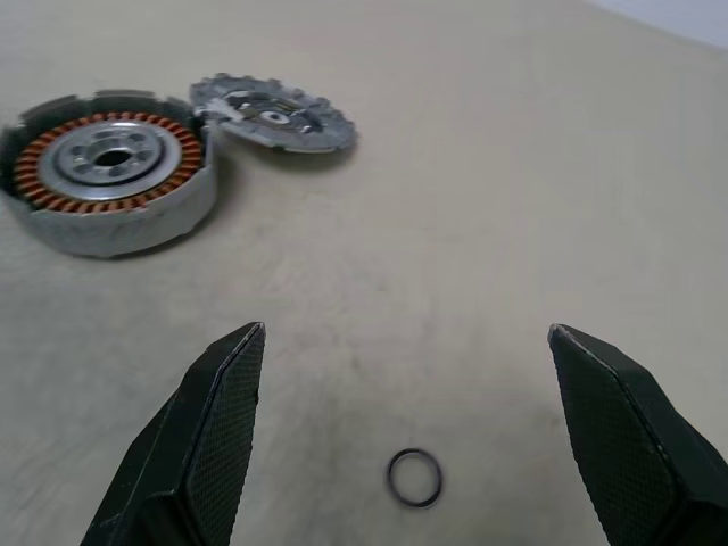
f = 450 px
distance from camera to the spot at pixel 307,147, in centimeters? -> 22.4cm or so.
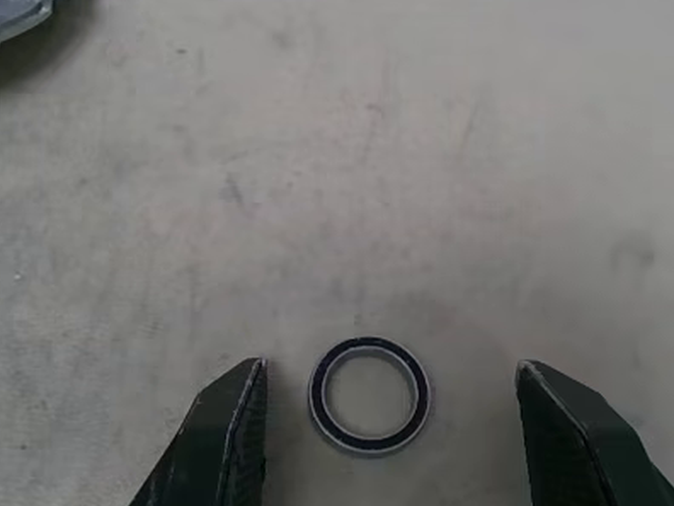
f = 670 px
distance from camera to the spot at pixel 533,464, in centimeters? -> 9.0cm or so.
